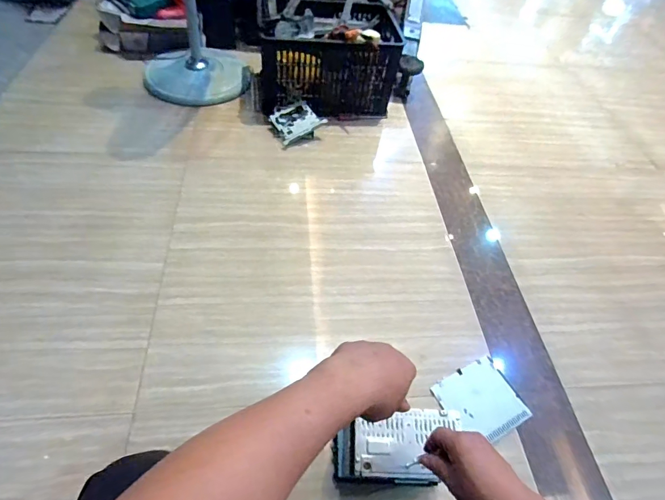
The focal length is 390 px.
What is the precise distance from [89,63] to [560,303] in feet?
6.652

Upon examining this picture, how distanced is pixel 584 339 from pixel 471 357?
1.071ft

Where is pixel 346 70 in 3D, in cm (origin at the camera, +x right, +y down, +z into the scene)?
(5.2, -65.1, 142.3)

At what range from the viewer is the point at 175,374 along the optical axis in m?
0.846

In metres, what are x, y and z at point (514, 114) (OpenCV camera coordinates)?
(0.811, -0.601, 1.743)

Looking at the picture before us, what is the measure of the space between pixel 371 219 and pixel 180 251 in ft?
1.830

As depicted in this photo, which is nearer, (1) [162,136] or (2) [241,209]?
(2) [241,209]

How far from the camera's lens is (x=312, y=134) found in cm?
143.1

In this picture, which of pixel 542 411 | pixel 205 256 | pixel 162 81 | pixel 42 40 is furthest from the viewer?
pixel 42 40

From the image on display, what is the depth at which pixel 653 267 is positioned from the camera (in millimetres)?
1315

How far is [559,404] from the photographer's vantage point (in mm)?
904

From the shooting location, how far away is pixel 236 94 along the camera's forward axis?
5.189 ft

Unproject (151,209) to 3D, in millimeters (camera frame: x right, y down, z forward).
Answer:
(-537, -119, 1167)

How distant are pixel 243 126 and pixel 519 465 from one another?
134.6 centimetres

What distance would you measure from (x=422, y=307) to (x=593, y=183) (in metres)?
0.993

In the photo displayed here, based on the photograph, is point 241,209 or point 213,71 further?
point 213,71

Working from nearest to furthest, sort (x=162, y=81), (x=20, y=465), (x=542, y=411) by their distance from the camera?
(x=20, y=465), (x=542, y=411), (x=162, y=81)

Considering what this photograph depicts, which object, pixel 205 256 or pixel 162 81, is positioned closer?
pixel 205 256

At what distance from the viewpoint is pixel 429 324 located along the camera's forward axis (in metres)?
0.980

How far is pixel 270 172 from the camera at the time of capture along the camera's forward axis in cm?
132.9

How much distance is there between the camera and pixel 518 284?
43.98 inches

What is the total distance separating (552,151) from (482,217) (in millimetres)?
444

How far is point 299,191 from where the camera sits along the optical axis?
1.265 m
